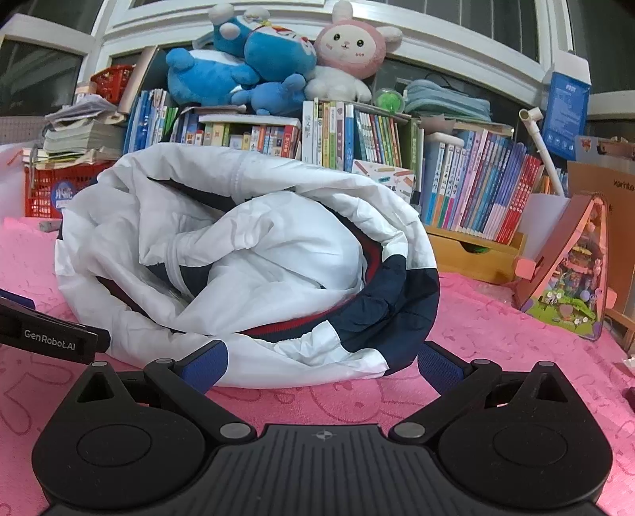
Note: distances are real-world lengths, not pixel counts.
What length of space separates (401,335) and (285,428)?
0.550 feet

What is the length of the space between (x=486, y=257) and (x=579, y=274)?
199 mm

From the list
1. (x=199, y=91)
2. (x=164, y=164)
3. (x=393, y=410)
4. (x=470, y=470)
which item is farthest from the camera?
(x=199, y=91)

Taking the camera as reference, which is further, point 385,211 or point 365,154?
point 365,154

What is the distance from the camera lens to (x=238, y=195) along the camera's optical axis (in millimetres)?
241

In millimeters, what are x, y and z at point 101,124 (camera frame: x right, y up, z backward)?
(-441, 296, -408)

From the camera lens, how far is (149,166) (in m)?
0.23

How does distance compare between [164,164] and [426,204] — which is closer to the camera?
[164,164]

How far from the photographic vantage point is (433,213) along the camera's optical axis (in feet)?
1.76

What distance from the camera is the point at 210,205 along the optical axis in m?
0.26

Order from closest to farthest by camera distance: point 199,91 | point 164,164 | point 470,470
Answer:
point 470,470, point 164,164, point 199,91

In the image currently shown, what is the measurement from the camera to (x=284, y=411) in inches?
7.19

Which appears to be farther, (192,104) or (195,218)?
(192,104)

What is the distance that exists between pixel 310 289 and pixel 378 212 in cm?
8.6

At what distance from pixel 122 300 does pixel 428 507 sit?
251mm

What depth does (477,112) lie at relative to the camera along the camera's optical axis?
20.92 inches

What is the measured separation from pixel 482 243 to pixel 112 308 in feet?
1.96

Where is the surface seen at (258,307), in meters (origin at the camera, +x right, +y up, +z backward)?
(-0.048, -0.025, -0.214)

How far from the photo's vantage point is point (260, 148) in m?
0.52

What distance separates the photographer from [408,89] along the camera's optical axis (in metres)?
0.55

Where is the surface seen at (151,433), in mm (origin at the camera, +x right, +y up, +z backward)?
(-37, -34, -49)

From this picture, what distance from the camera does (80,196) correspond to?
20.4cm

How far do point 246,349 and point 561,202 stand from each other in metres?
0.58
